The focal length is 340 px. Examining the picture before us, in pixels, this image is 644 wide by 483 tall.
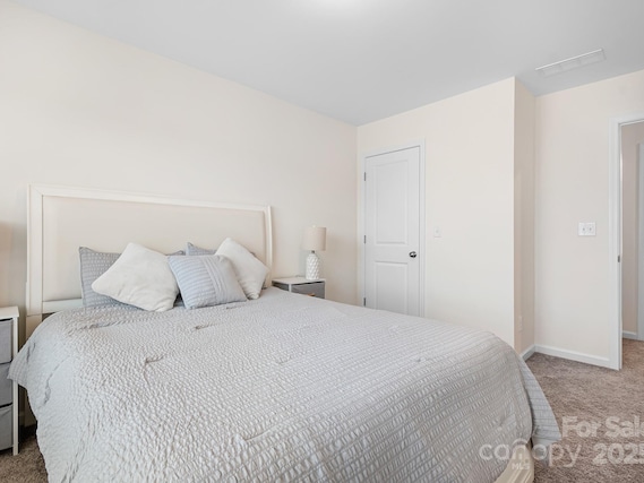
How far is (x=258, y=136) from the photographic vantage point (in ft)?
10.6

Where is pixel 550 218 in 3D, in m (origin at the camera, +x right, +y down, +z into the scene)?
(2.20, -0.22, 3.29)

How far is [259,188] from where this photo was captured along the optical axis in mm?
3229

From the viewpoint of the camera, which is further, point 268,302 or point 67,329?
point 268,302

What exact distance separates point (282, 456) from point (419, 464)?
18.0 inches

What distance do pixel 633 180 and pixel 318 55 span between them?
3.64m

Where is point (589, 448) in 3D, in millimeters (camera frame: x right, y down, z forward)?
(1437, 1115, 1842)

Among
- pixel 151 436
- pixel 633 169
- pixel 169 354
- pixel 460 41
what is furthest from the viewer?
pixel 633 169

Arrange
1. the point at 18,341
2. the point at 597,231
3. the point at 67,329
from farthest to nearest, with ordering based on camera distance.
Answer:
the point at 597,231 → the point at 18,341 → the point at 67,329

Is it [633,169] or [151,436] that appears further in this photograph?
[633,169]

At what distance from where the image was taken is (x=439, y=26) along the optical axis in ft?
7.27

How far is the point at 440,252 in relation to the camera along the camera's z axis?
3414mm

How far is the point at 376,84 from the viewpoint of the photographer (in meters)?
3.05

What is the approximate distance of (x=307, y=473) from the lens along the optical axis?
0.72 m

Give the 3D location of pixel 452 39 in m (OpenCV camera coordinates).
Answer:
(0.90, -1.40, 2.35)

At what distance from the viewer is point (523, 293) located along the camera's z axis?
317 cm

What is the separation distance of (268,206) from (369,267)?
152cm

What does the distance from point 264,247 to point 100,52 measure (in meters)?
1.89

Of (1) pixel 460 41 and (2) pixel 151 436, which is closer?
(2) pixel 151 436

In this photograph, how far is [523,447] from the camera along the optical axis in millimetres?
1423

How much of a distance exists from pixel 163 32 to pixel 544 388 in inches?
147

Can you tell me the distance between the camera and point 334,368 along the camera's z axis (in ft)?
3.73

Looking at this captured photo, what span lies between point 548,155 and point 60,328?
4.01m
